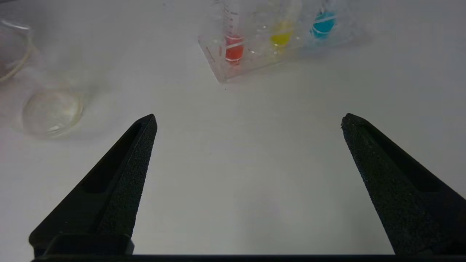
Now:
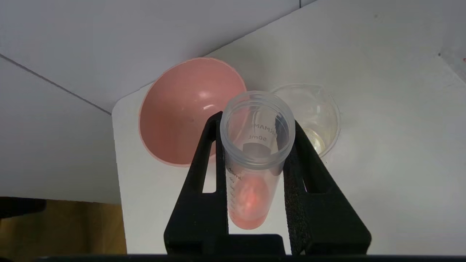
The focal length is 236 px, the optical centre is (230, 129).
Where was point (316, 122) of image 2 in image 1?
[82, 89]
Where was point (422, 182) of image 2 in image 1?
[158, 144]
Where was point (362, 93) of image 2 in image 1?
[132, 67]
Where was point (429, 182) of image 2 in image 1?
[163, 145]
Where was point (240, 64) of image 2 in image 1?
[17, 25]
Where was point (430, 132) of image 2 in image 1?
[177, 103]
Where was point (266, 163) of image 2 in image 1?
moved
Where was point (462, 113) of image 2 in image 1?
[202, 90]
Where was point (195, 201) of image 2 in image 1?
on the gripper
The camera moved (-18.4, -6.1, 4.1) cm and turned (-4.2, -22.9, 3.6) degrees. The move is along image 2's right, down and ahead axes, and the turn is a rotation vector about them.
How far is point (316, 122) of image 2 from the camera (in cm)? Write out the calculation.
Match in image 1: (82, 89)
Lens distortion: small
With the camera's turn undone = (82, 89) rotated by (4.2, 22.9, -3.6) degrees = (188, 83)
Disparity in x = 188 − 316 = -128 px
Pixels from centre = 188 − 230 = -42 px
Depth = (focal length × move right − pixels from centre × move ahead) ÷ disparity = (236 × (-18.4) − (-42) × 4.1) ÷ (-128) = (-4342.4 − (-172.2)) ÷ (-128) = -4170.2 ÷ (-128) = 32.6 cm
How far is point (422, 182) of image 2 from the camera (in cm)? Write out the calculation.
Match in image 1: (158, 144)
Lens distortion: small
With the camera's turn undone = (158, 144) rotated by (4.2, 22.9, -3.6) degrees = (255, 128)
Disparity in x = 255 − 422 = -167 px
Pixels from centre = 255 − 230 = 25 px
Depth = (focal length × move right − pixels from centre × move ahead) ÷ disparity = (236 × (-18.4) − 25 × 4.1) ÷ (-167) = (-4342.4 − 102.5) ÷ (-167) = -4444.9 ÷ (-167) = 26.6 cm
